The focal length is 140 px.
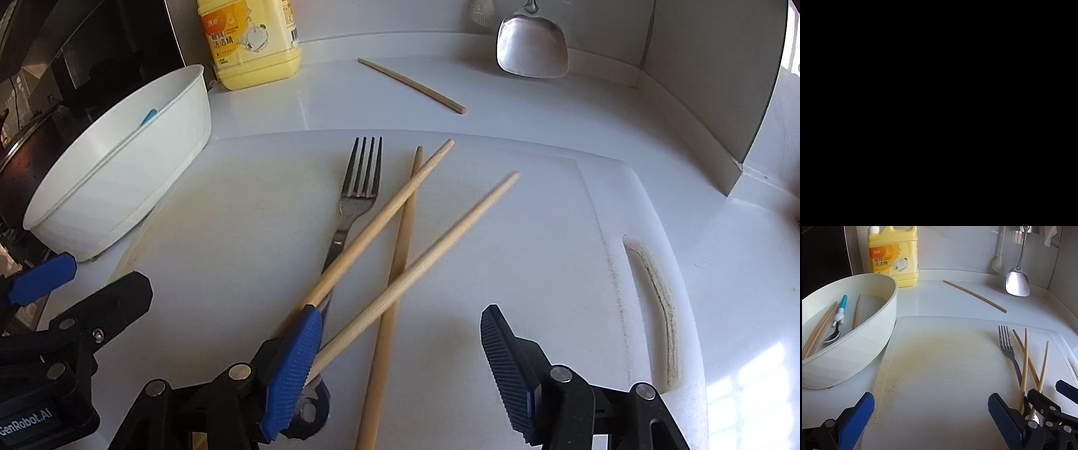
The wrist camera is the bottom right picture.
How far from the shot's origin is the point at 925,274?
0.45 meters

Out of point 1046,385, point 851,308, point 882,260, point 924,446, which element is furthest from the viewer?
point 882,260

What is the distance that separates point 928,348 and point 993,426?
0.14 meters

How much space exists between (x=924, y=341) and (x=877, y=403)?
114 millimetres

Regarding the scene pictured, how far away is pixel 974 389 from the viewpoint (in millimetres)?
161

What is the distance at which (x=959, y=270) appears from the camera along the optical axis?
0.45 metres

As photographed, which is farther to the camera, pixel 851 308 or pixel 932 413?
pixel 851 308

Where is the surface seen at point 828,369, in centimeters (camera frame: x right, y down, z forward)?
(-12.7, 3.2, 12.5)

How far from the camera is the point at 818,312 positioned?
0.27m

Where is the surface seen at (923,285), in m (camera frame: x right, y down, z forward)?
(-0.049, -0.162, 0.418)

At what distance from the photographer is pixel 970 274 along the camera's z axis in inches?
17.80

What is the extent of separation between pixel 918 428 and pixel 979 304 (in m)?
0.31

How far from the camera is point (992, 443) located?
0.368 feet

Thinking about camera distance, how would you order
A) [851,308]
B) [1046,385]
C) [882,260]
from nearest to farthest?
1. [1046,385]
2. [851,308]
3. [882,260]

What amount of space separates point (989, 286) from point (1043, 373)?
0.37 metres

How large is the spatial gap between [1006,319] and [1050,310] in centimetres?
26.3

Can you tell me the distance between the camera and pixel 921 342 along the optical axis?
0.715ft

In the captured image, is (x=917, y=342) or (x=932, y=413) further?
(x=917, y=342)

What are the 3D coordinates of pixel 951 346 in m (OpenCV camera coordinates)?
(0.016, 0.013, 0.213)

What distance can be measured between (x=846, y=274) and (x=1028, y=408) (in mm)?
536

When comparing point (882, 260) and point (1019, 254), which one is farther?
point (1019, 254)

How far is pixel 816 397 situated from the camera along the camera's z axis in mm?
138

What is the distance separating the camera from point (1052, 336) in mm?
260
